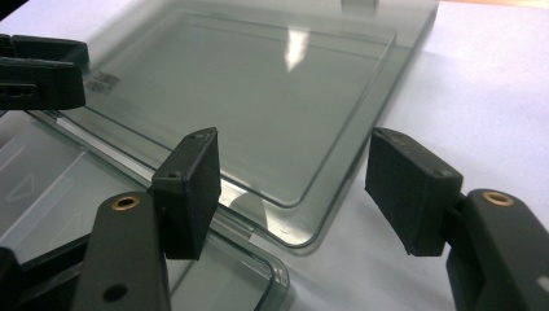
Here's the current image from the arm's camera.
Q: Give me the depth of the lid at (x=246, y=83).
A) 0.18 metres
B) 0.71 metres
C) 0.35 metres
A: A) 0.18 metres
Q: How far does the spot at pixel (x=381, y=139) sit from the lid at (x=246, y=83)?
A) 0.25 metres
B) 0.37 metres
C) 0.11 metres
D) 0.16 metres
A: C) 0.11 metres
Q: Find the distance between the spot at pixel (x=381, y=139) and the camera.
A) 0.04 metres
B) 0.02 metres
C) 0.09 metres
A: C) 0.09 metres
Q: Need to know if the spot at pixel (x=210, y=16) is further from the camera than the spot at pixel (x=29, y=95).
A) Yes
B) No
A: A) Yes
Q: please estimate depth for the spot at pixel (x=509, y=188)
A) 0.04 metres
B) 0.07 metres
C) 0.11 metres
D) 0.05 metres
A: C) 0.11 metres
